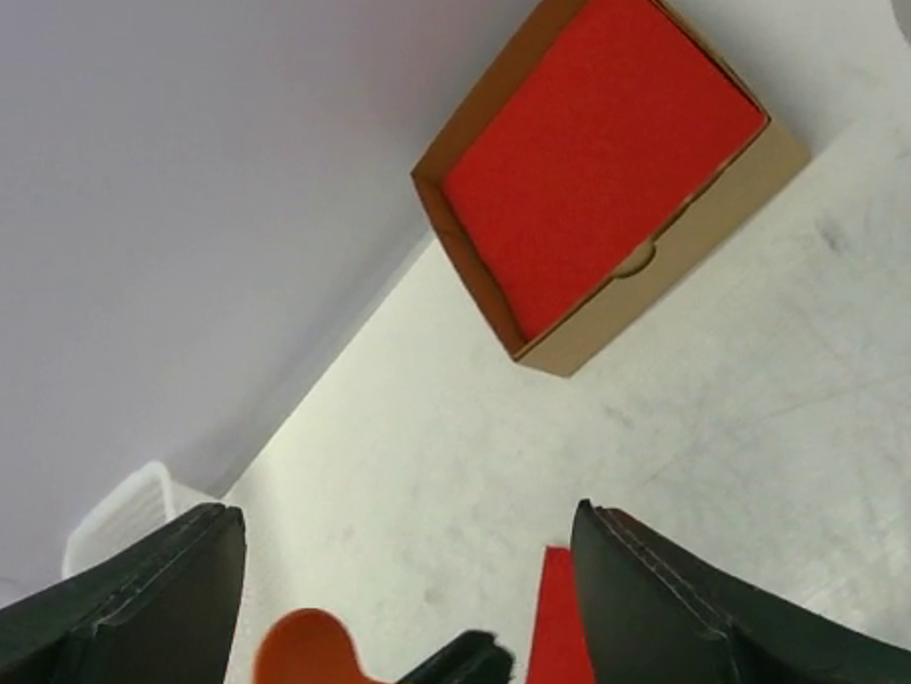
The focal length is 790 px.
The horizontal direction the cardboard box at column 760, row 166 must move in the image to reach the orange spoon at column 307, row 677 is left.
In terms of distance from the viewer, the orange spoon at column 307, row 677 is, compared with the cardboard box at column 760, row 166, closer.
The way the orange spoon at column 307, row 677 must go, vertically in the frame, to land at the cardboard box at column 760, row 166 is up.
